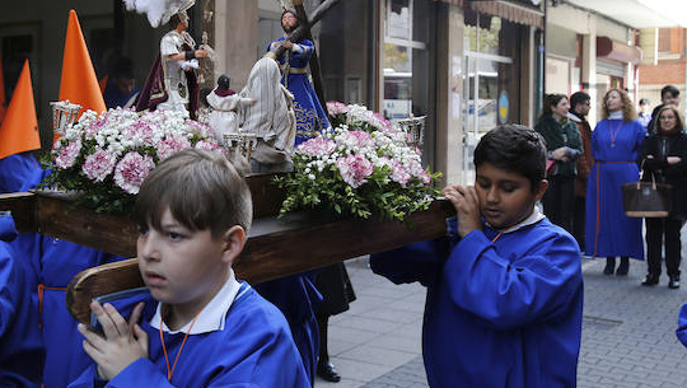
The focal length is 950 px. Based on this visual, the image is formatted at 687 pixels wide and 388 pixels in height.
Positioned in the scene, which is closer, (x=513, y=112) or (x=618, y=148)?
(x=618, y=148)

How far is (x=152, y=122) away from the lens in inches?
123

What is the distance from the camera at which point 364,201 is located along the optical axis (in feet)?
9.65

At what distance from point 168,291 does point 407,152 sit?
4.33 ft

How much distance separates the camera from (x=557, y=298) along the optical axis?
2.94 meters

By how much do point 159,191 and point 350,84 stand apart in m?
11.2

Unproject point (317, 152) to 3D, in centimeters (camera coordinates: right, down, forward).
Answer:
(-8, -14, 307)

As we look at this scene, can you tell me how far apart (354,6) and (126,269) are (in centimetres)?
1143

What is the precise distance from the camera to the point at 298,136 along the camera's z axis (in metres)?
4.52

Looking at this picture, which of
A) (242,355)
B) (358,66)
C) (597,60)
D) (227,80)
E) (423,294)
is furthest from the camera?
(597,60)

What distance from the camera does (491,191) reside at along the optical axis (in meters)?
3.03

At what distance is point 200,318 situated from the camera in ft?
6.99

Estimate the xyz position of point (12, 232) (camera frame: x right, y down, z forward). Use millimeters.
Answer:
(-1028, 120, 2883)

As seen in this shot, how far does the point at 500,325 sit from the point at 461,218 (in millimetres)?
366

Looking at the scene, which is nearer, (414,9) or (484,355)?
(484,355)

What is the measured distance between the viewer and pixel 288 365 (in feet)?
6.92

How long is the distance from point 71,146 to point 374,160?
38.5 inches

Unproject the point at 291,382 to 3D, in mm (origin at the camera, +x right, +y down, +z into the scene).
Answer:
(-115, 416, 2112)

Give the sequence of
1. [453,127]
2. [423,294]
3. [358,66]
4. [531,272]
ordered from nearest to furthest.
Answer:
[531,272], [423,294], [358,66], [453,127]

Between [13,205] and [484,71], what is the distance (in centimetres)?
1603

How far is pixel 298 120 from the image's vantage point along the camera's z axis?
454 centimetres

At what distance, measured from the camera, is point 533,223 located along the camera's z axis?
3114mm

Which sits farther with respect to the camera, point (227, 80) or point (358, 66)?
point (358, 66)
